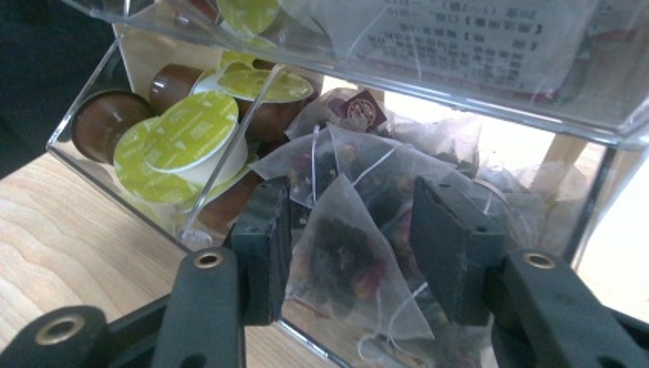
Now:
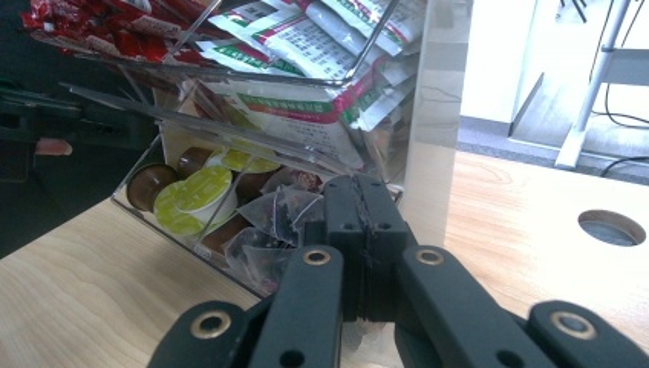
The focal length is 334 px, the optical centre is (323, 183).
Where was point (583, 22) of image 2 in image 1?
out of view
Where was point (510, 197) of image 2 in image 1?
hidden
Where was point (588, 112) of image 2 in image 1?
hidden
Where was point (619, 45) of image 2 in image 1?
out of view
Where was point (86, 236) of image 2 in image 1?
[36, 195]
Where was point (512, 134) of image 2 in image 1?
hidden
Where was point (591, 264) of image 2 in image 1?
out of view
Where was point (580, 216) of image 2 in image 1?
out of view
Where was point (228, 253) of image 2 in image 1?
hidden
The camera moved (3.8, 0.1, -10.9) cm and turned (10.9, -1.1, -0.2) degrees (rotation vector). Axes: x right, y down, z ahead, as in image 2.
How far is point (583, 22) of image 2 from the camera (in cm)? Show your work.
Same point in image 1: out of view, so can't triangulate
Depth by eye ≈ 305.3 cm
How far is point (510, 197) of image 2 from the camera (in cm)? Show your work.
Same point in image 1: hidden, so can't triangulate
Depth by eye ≈ 36.3 cm
